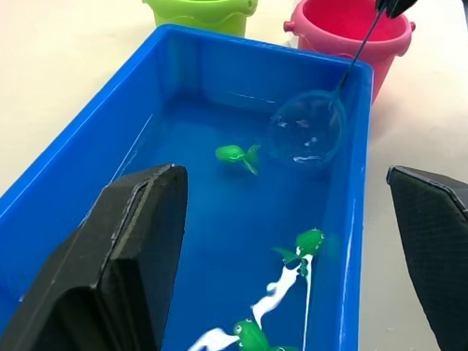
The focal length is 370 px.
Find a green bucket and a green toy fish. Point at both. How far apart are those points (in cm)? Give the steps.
Green bucket: at (182, 7), depth ≈ 31.1 cm
Green toy fish: at (308, 243), depth ≈ 24.3 cm
Gap across the image ≈ 21.6 cm
Depth gap = 31.1 − 24.3 = 6.8 cm
Straight-line distance = √(gap across the image² + depth gap²) = √(21.6² + 6.8²) = 22.6 cm
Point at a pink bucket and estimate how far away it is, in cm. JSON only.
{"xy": [332, 21], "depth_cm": 36.3}
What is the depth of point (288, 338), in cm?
20.4
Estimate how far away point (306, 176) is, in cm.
29.4
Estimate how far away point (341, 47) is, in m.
0.294
